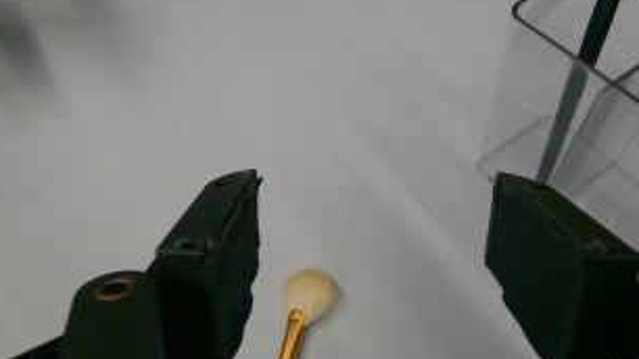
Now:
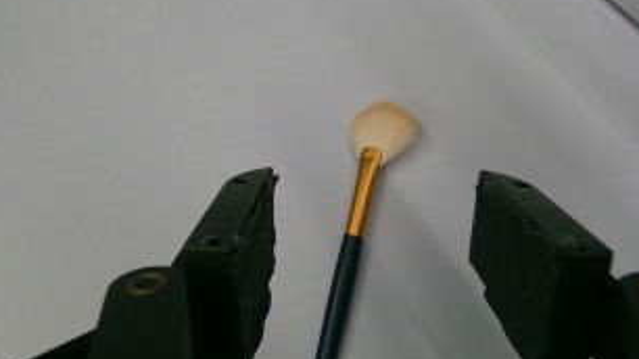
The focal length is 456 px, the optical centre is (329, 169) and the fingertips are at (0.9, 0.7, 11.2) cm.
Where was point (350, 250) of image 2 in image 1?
out of view
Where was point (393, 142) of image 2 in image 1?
[316, 305]
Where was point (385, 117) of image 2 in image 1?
[309, 283]
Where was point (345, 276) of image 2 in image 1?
out of view
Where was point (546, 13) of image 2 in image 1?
[445, 192]
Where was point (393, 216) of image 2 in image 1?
out of view
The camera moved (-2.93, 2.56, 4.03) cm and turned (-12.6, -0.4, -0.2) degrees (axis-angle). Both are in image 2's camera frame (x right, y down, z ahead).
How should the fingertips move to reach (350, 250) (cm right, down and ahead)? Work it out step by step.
Match in image 1: out of view, so can't triangulate
Depth by eye ≈ 16.4 cm
Right of the camera = (x − centre x) × depth / focal length = (350 − 329) × 16.4 / 456 = 0.8 cm
Down from the camera = (y − centre y) × depth / focal length = (250 − 169) × 16.4 / 456 = 2.9 cm
From the fingertips = (right, down, depth) − fingertips = (0.8, 2.9, 16.4) − (0.9, 0.7, 11.2) = (-0.1, 2.2, 5.2) cm
Would the fingertips close on that exact spot? no
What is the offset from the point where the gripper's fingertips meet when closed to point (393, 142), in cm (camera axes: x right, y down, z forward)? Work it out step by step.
Match in image 1: (316, 305)
Lens distortion: small
With the camera's turn undone = (316, 305) rotated by (12.6, 0.4, 0.2) degrees = (319, 201)
Disparity in x = 319 − 393 = -74 px
Pixels from centre = 319 − 329 = -10 px
Depth = (focal length × move right − pixels from centre × move ahead) / disparity = (456 × (-2.93) − (-10) × 4.03) / (-74) = (-1336.08 − (-40.3)) / (-74) = -1295.78 / (-74) = 17.5 cm
Right of the camera = (x − centre x) × depth / focal length = (393 − 329) × 17.5 / 456 = 2.5 cm
Down from the camera = (y − centre y) × depth / focal length = (142 − 169) × 17.5 / 456 = -1.0 cm
From the fingertips = (right, down, depth) − fingertips = (2.5, -1.0, 17.5) − (0.9, 0.7, 11.2) = (1.6, -1.7, 6.3) cm
Would the fingertips close on that exact spot? no
